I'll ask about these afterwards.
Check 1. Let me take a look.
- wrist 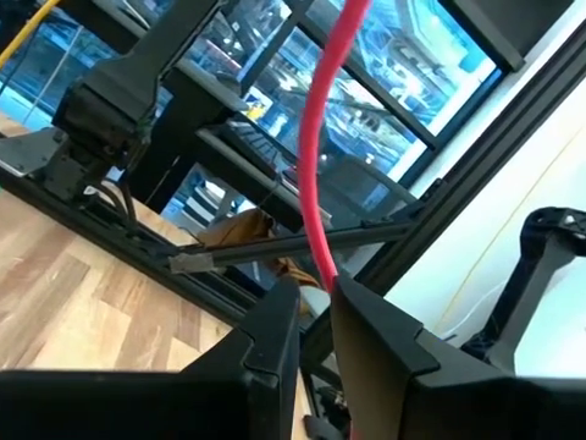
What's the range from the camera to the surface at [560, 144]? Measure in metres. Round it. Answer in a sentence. The surface at [560, 144] lies at roughly 2.6 m from the camera.
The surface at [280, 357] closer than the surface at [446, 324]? Yes.
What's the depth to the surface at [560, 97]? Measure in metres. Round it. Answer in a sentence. The distance from the camera to the surface at [560, 97] comes out to 0.5 m.
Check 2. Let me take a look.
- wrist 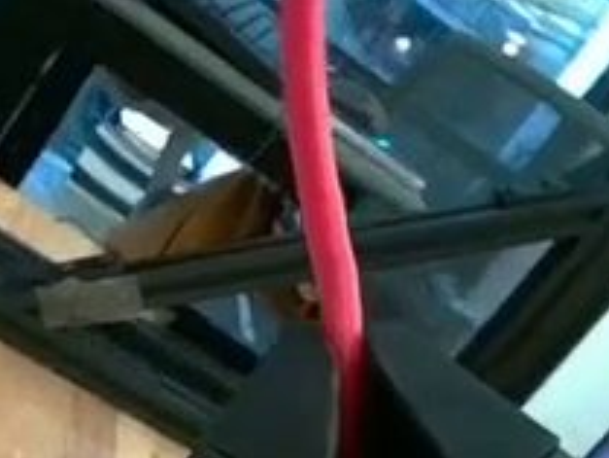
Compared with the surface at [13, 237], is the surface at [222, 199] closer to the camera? No.
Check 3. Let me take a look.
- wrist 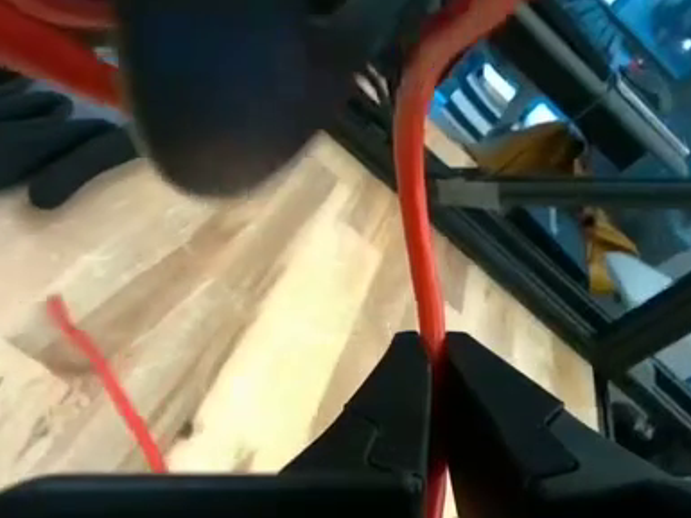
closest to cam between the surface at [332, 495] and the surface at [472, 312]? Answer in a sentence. Out of the surface at [332, 495] and the surface at [472, 312], closest to the camera is the surface at [332, 495].
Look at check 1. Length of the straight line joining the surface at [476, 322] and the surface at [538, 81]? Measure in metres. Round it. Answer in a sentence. As the crow flies, the surface at [476, 322] to the surface at [538, 81] is 2.6 m.
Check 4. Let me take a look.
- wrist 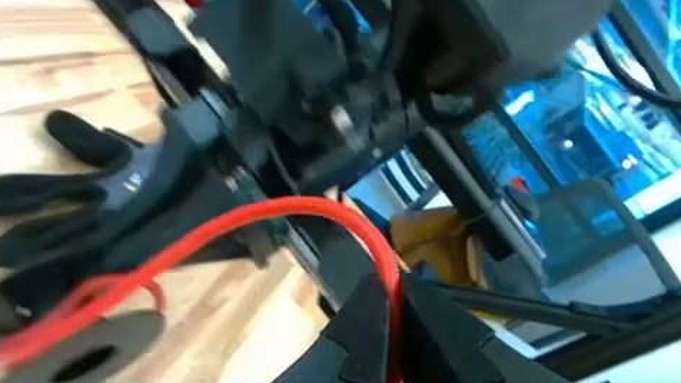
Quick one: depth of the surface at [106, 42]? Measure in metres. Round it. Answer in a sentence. The surface at [106, 42] appears at a camera distance of 0.5 m.
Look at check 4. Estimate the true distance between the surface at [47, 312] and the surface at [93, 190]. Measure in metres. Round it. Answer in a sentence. The surface at [93, 190] lies at a distance from the surface at [47, 312] of about 0.2 m.
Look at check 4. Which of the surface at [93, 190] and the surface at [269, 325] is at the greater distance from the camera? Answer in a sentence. Of the surface at [93, 190] and the surface at [269, 325], the more remote from the camera is the surface at [269, 325].
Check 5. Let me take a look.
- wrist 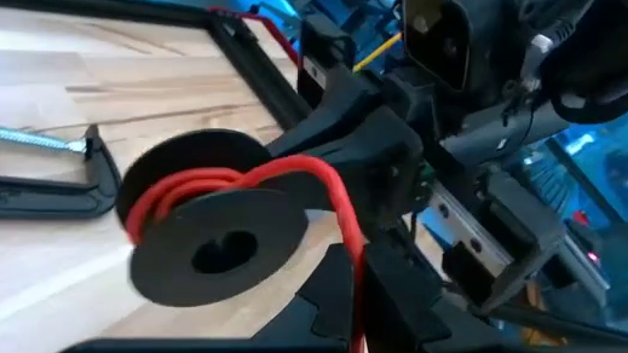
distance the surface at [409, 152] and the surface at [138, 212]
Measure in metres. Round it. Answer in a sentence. Going straight from the surface at [409, 152] to the surface at [138, 212] covers 0.1 m.
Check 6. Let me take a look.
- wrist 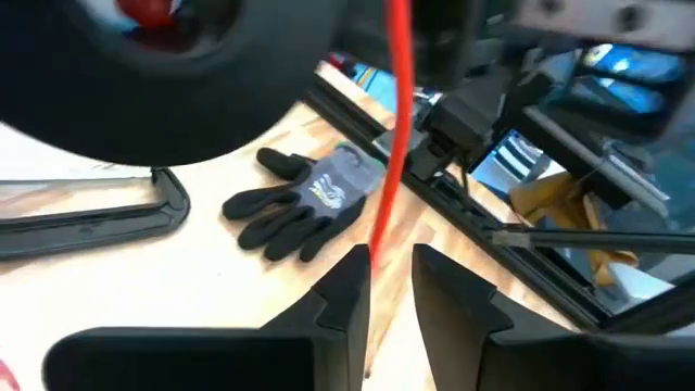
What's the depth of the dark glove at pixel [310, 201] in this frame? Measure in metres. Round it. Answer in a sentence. The camera sees the dark glove at pixel [310, 201] at a depth of 0.4 m.
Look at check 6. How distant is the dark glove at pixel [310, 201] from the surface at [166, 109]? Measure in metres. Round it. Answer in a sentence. Going straight from the surface at [166, 109] to the dark glove at pixel [310, 201] covers 0.3 m.
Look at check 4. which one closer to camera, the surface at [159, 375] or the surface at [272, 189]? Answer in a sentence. Comparing how far the surface at [159, 375] and the surface at [272, 189] are from the camera, the nearer is the surface at [272, 189].
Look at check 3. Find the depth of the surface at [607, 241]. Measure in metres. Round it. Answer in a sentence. From where the picture was taken, the surface at [607, 241] is about 1.0 m away.
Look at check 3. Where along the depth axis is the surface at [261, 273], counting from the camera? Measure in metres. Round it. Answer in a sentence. From the lens, the surface at [261, 273] is about 0.3 m away.
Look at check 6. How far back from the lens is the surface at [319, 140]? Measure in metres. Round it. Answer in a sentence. The distance from the camera to the surface at [319, 140] is 0.5 m.
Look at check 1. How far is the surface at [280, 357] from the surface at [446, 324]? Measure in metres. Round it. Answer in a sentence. The surface at [446, 324] lies at a distance from the surface at [280, 357] of about 3.0 m.
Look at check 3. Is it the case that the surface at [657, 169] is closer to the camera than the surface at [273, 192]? No.
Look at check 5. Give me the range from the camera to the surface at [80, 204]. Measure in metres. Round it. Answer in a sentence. Seen from the camera, the surface at [80, 204] lies at a depth of 0.3 m.
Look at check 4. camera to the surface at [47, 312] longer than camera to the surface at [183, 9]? No.
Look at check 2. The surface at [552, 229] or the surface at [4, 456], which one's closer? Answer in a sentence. Of the surface at [4, 456] and the surface at [552, 229], the camera is closer to the surface at [4, 456].
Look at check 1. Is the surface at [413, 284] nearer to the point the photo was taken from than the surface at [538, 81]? No.
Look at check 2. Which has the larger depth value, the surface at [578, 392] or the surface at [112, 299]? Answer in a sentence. Comparing the surface at [578, 392] with the surface at [112, 299], the object at greater depth is the surface at [578, 392].
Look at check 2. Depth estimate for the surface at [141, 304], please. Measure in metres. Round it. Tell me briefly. The depth of the surface at [141, 304] is 0.5 m.
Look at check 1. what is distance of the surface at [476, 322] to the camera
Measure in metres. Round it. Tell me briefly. The surface at [476, 322] is at a depth of 2.7 m.
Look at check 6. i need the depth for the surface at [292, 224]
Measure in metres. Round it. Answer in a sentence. In camera coordinates, the surface at [292, 224] has a depth of 0.4 m.
